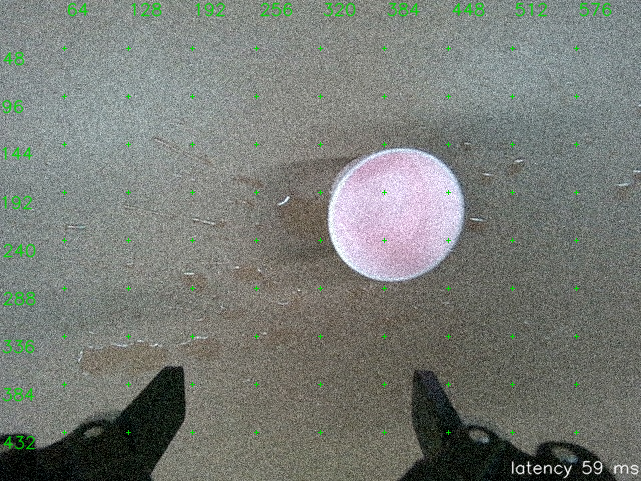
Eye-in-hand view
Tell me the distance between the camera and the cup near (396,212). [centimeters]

Around 29.7 centimetres.

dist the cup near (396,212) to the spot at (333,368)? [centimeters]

Around 15.0 centimetres.

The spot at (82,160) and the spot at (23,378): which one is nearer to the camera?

The spot at (82,160), I think.

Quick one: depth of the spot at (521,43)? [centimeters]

27.6 centimetres from the camera.

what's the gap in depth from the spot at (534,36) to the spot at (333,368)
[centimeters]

Around 7.0 centimetres, I think.

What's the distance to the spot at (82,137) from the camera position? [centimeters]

It's roughly 27.2 centimetres from the lens.

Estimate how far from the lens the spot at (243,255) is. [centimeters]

It's 30.7 centimetres away.

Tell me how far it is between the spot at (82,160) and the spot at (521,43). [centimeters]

Roughly 32.6 centimetres in a straight line.

